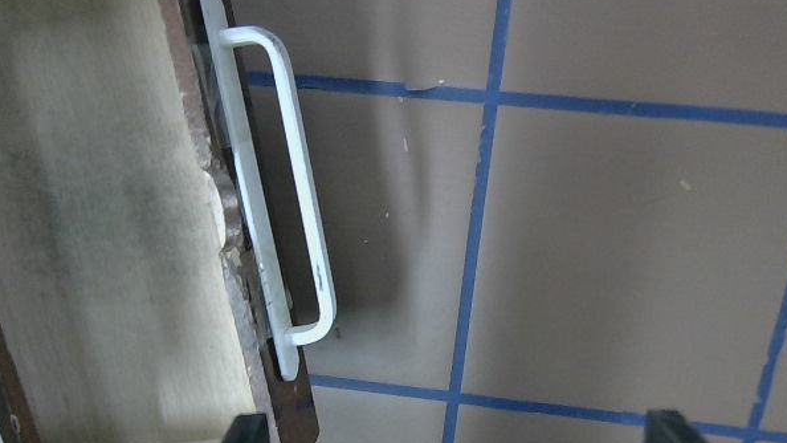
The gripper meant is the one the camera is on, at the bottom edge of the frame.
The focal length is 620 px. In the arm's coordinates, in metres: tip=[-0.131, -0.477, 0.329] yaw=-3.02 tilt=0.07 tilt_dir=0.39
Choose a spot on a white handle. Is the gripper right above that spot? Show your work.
White handle: at (224, 39)
Where the gripper would land: (464, 232)
Offset right in the picture ≈ -0.115 m
Offset up in the picture ≈ 0.121 m
Picture right, in the arm's axes = (cos(yaw), sin(yaw)) = (cos(-3.02), sin(-3.02)) = (-0.993, -0.121)
Picture up, in the arm's axes = (-sin(yaw), cos(yaw)) = (0.121, -0.993)
Move = offset right × picture right + offset up × picture up = -0.115 × (-0.993, -0.121) + 0.121 × (0.121, -0.993) = (0.129, -0.106) m
Target = tip + move = (-0.131, -0.477) + (0.129, -0.106) = (-0.002, -0.583) m
Distance to move = √(0.129² + (-0.106)²) = 0.167 m
Lined up (within 0.02 m)? 0.167 ≥ 0.02, so no
